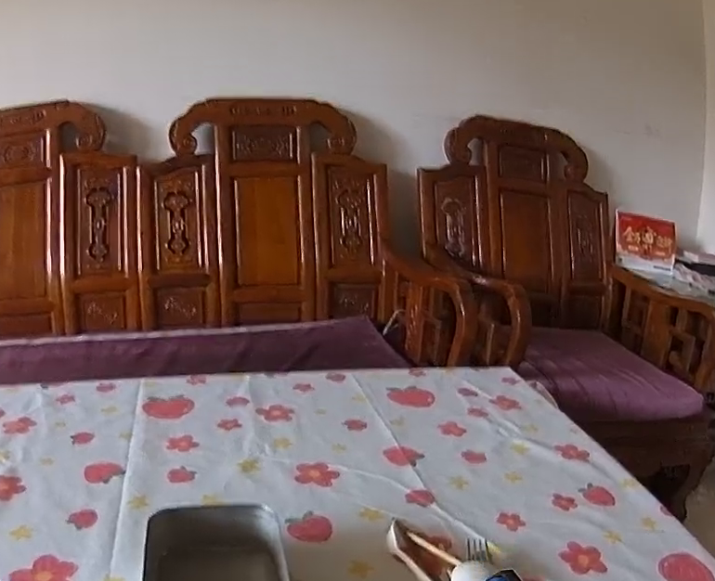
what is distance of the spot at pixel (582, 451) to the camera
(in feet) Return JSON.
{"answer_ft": 2.6}
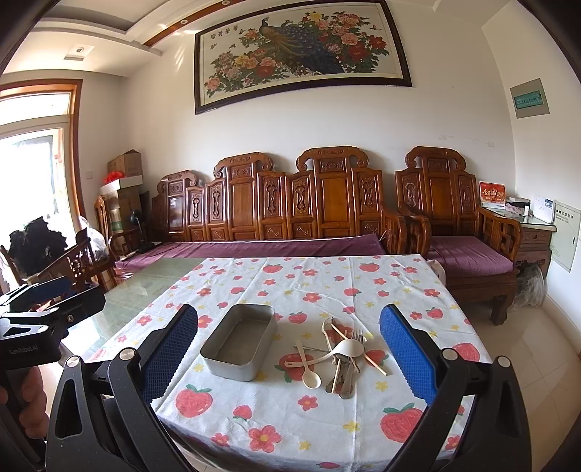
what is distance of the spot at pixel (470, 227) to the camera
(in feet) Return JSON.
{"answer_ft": 4.1}
